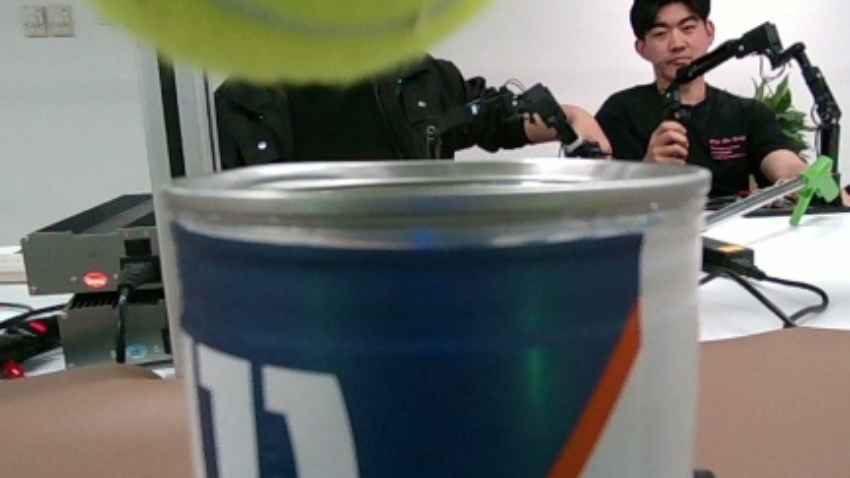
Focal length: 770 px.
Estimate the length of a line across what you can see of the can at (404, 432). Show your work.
Physical size: about 7.2 cm
Edges: (193, 433), (690, 431)
Apparent size = sqrt((690 - 193)^2 + (433 - 431)^2) = 497 px
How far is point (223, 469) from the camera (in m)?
0.10
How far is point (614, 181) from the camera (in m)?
0.10
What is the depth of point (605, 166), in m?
0.14
